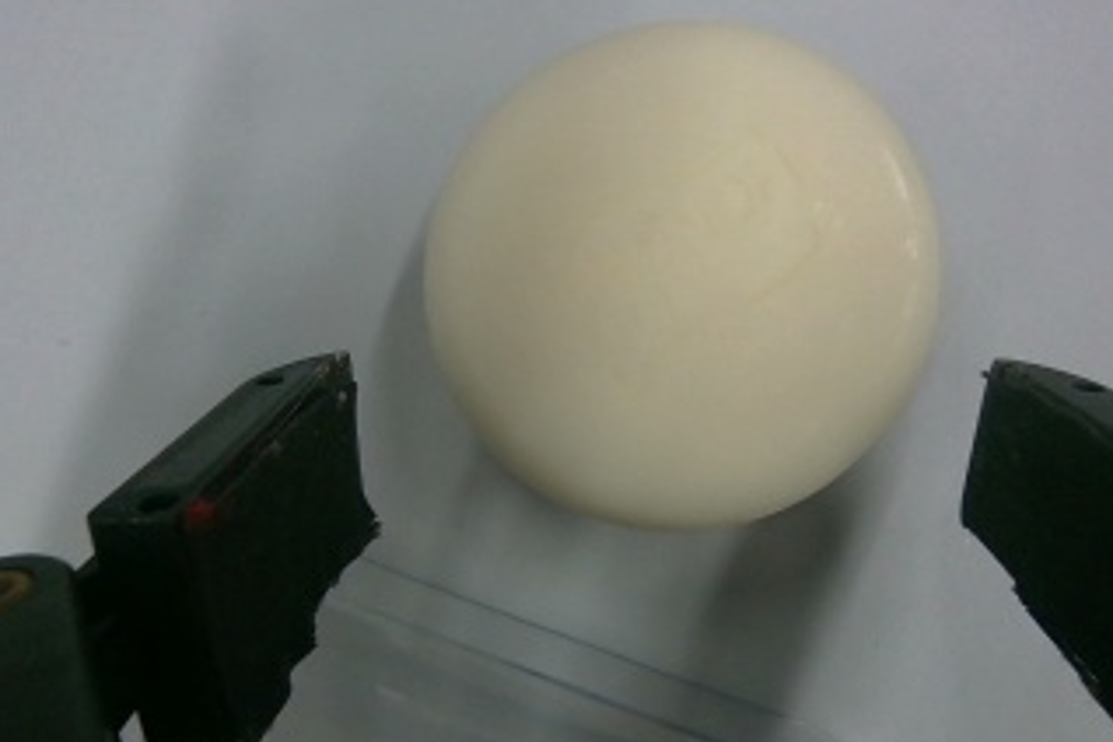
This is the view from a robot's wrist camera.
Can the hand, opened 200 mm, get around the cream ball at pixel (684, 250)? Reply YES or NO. YES
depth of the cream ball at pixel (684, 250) 9.0 cm from the camera.
